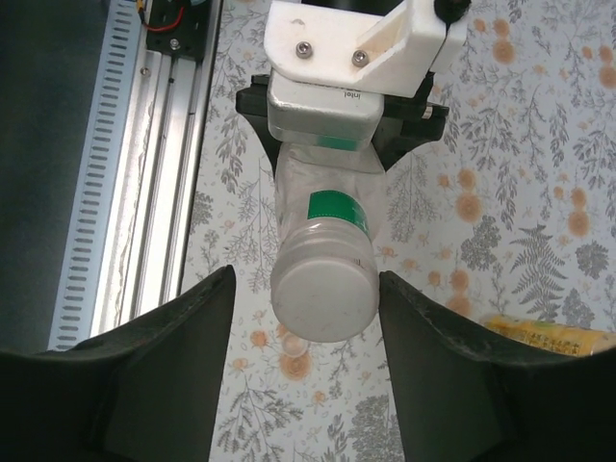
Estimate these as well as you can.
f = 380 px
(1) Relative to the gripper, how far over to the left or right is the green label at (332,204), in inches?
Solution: Best guess: 0.4 inches right.
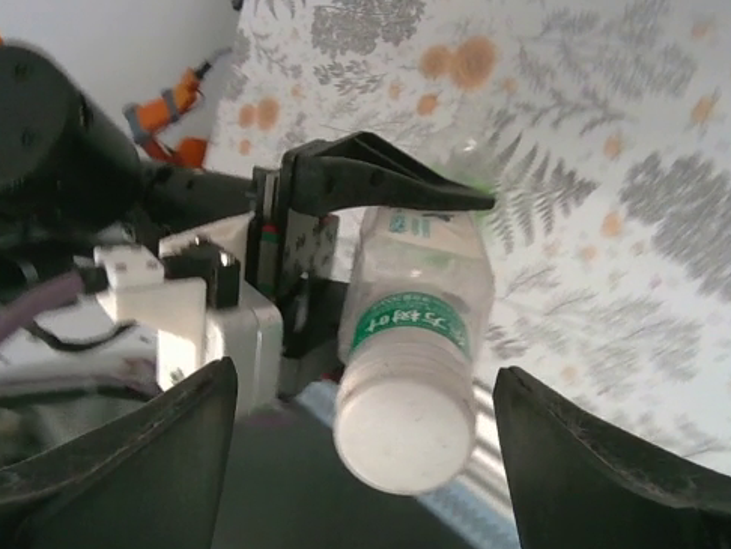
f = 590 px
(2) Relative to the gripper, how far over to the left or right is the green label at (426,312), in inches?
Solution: Best guess: 0.8 inches right.
